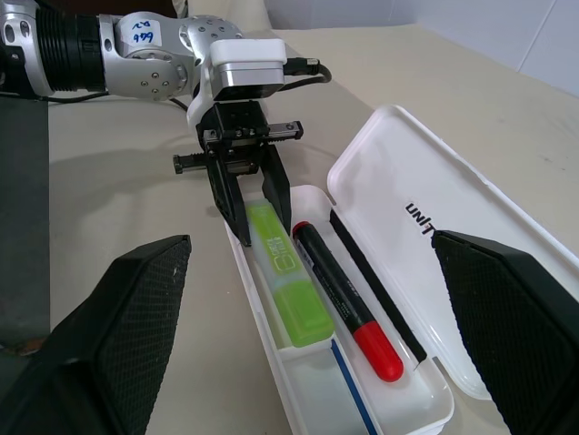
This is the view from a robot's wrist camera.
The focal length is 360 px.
In this image, the depth of the surface at (87,227) is roughly 11.2in.
From the lens, the surface at (295,392) is about 8.2in away.
The camera sees the surface at (217,71) at a depth of 8.3in.
The real-world distance between the surface at (124,39) and the surface at (250,290) is approximately 8.0in.
